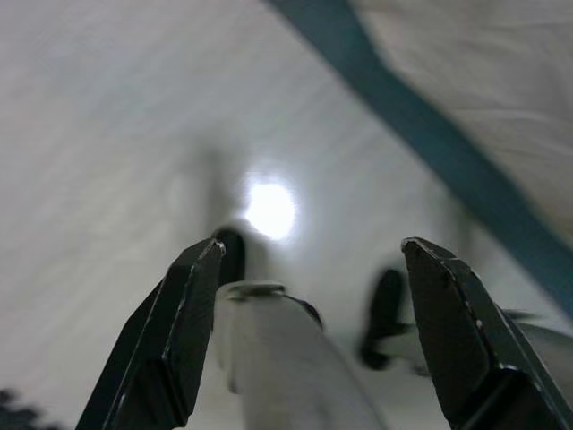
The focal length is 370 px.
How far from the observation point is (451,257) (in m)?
0.09

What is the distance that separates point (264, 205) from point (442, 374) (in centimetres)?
56.0

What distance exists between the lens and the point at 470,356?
0.07 m

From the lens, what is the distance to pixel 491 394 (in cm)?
7.1

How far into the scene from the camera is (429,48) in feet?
1.36

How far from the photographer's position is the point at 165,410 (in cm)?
7.4

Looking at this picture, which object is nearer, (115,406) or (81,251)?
(115,406)

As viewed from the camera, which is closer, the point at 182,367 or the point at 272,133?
the point at 182,367

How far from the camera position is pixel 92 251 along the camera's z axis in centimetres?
58.7

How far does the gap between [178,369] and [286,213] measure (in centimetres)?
57.2

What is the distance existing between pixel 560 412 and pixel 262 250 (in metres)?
0.59

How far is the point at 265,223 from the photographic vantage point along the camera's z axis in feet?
2.10

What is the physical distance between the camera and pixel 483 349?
70 mm

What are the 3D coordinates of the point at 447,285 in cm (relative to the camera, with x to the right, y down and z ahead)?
(3.8, 1.7, 8.5)

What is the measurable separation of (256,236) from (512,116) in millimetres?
414

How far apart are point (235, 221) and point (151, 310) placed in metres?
0.56

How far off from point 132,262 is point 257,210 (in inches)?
8.77

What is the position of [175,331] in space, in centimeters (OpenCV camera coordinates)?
(-2.3, 2.4, 7.3)

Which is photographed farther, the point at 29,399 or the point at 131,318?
the point at 29,399

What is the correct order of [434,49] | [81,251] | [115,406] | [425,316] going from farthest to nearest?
1. [81,251]
2. [434,49]
3. [425,316]
4. [115,406]

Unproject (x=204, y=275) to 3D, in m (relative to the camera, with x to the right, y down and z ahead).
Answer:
(-0.022, 0.016, 0.094)

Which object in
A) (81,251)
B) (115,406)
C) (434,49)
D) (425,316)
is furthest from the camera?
(81,251)

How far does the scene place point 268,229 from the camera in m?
0.64
